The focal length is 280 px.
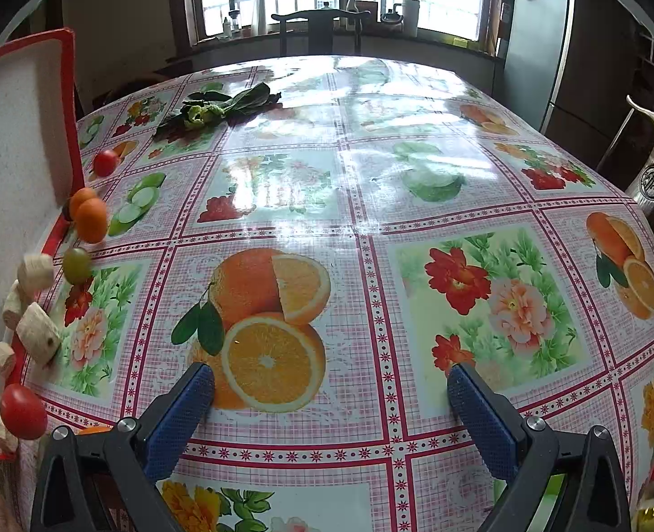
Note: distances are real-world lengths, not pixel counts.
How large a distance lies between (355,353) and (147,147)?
361mm

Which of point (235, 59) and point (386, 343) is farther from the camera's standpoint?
point (235, 59)

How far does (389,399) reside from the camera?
106 millimetres

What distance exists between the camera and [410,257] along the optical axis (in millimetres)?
153

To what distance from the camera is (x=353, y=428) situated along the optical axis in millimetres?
98

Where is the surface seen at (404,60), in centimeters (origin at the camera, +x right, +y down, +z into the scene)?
(41.4, -113.2, 116.9)

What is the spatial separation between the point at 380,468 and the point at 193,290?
0.130 m

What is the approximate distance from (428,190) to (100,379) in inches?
9.53

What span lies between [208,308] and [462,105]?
38.5 centimetres

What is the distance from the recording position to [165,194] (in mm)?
209

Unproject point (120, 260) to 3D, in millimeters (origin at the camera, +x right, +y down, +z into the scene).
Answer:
(-150, -7, 161)

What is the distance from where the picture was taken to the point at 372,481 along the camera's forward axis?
0.275 feet

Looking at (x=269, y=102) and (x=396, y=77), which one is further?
(x=396, y=77)

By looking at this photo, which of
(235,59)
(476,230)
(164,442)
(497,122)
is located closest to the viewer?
(164,442)

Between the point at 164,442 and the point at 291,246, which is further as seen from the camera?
the point at 291,246

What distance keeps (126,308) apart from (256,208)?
0.111m

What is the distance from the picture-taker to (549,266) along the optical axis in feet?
0.416

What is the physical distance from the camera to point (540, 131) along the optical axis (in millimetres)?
908

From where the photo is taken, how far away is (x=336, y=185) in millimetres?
202

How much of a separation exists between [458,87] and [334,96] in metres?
0.215

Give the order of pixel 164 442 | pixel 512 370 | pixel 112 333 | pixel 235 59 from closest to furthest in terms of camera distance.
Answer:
1. pixel 164 442
2. pixel 512 370
3. pixel 112 333
4. pixel 235 59

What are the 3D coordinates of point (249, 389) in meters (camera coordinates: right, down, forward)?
(-0.034, 0.053, 0.109)

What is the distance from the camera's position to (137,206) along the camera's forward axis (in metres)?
0.201
